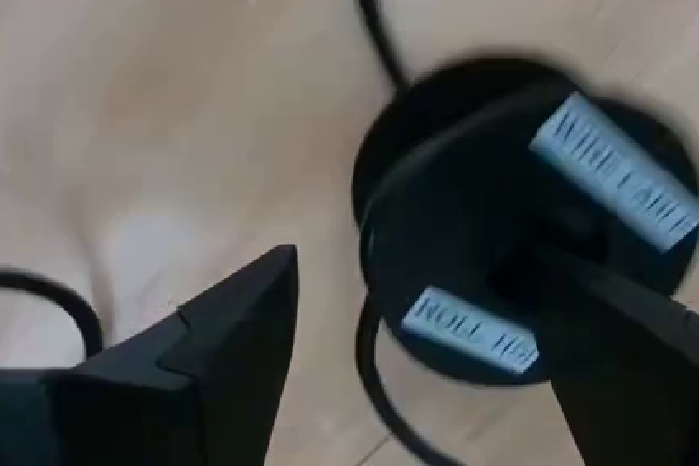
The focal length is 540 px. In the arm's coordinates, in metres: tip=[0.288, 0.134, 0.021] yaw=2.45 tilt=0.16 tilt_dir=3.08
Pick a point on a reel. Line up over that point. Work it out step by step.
Reel: at (523, 260)
Going straight down, the gripper lands at: (405, 267)
Error right in the picture: about 0.022 m
Error up in the picture: about 0.004 m
Picture right, in the arm's axes = (cos(yaw), sin(yaw)) = (cos(2.45), sin(2.45)) = (-0.770, 0.638)
Picture up, in the arm's axes = (-sin(yaw), cos(yaw)) = (-0.638, -0.770)
Move = error right * picture right + error up * picture up = 0.022 * (-0.770, 0.638) + 0.004 * (-0.638, -0.770) = (-0.019, 0.011) m
Target = tip + move = (0.288, 0.134) + (-0.019, 0.011) = (0.269, 0.145) m
Distance to move = sqrt((-0.019)^2 + 0.011^2) = 0.022 m
Lined up already (within 0.02 m)? 0.022 >= 0.02, so no
